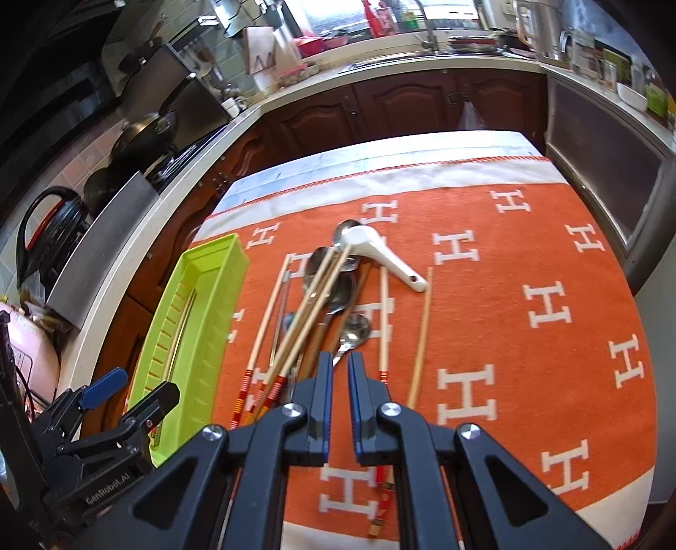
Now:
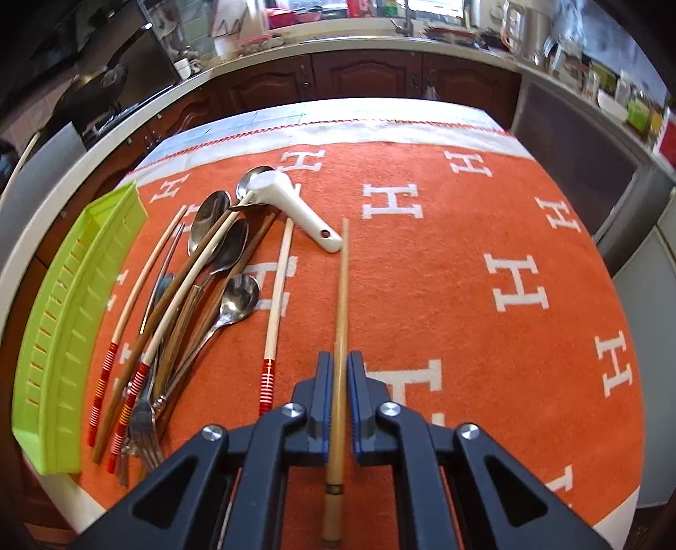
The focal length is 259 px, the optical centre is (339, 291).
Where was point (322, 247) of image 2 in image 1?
[412, 288]
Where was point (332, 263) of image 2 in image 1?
[419, 301]
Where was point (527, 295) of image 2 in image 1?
[554, 314]
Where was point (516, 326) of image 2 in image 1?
[545, 338]
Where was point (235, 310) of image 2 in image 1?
[355, 339]
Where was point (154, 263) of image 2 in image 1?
[275, 304]
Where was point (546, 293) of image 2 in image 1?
[569, 310]
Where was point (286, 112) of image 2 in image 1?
[350, 155]
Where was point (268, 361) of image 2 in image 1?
[383, 372]
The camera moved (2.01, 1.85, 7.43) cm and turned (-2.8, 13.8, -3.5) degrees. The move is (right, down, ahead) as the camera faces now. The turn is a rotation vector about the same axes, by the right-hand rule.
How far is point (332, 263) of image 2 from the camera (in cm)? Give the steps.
Same point in image 1: (419, 301)
Lens distortion: small
Without the rotation = (419, 301) rotated by (2.8, -13.8, 3.5) degrees = (354, 291)
Shift in y = 291 − 263 = 28 px
Pixels from centre = 291 − 291 = 0 px
Depth = (focal length × move down − pixels from centre × move ahead) / shift = (259 × 1.85 − 0 × 7.43) / 28 = (479.15 − 0) / 28 = 479.15 / 28 = 17.1 cm
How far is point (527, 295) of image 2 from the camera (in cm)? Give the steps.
Same point in image 1: (554, 314)
Lens distortion: too large to triangulate
Depth by eye ≈ 13.9 cm
